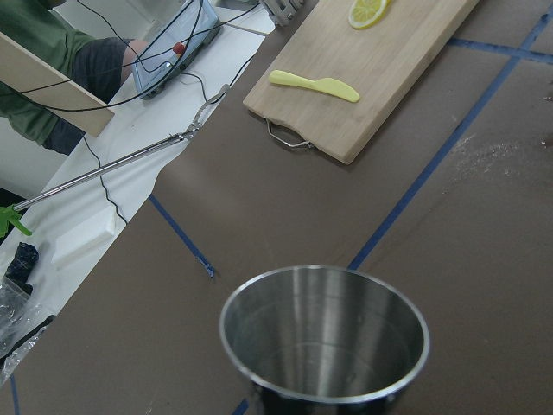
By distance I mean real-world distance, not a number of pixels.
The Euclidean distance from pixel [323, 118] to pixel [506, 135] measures 21 cm.
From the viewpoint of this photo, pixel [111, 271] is 66 cm away.
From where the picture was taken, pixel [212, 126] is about 67 cm away.
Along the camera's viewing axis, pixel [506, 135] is 38 cm out.
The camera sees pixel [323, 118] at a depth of 50 cm.
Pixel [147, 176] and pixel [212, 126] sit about 33 cm from each other.
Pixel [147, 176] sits 93 cm from the camera.
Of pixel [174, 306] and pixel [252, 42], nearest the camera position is pixel [174, 306].
